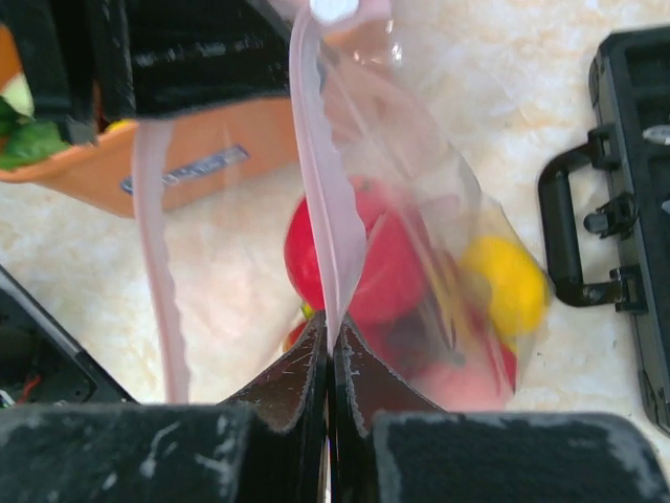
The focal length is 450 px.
The point at <201, 84> is how far from the camera?
1. 25.9 cm 2. 16.5 cm
=> 2
What's the depth of the point at <584, 227> in this frame?
1. 39.3 cm 2. 22.4 cm
=> 1
From this vantage point, how far off is the point at <663, 61>?
1. 38.9 cm 2. 25.0 cm
=> 1
How far back from the lens is the point at <580, 403>?
1. 36.0 cm 2. 66.2 cm 3. 19.6 cm
=> 1
